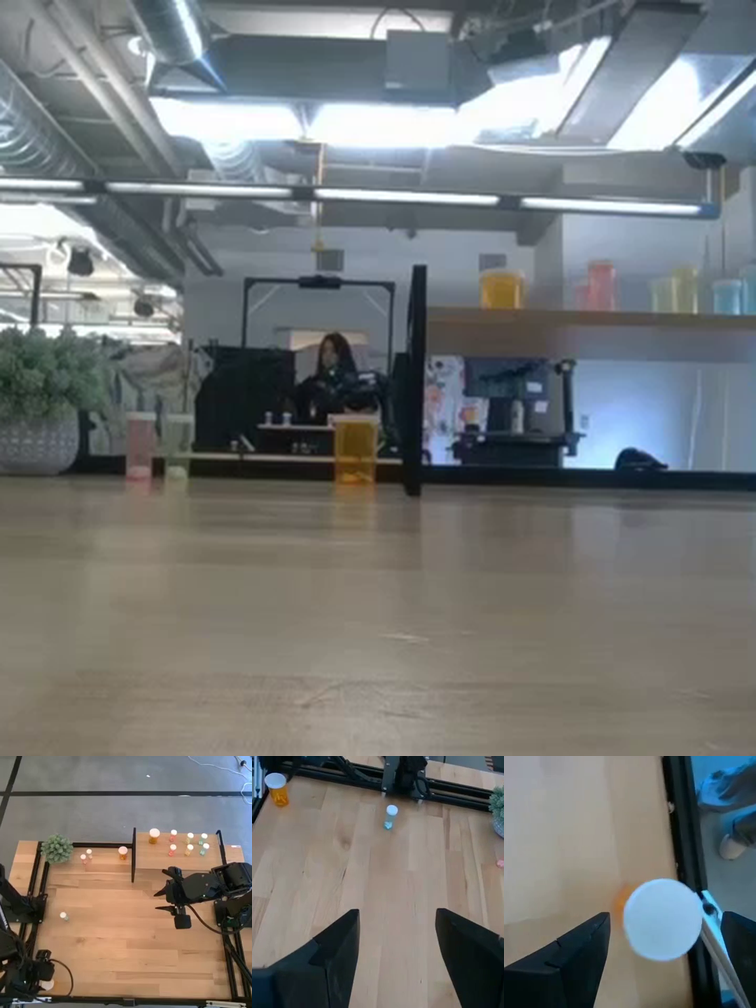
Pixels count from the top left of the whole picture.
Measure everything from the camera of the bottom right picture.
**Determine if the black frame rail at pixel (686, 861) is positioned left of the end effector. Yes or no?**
no

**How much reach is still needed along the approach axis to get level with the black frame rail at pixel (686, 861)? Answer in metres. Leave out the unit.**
0.096

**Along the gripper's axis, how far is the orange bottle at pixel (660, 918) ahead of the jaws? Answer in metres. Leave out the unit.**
0.011

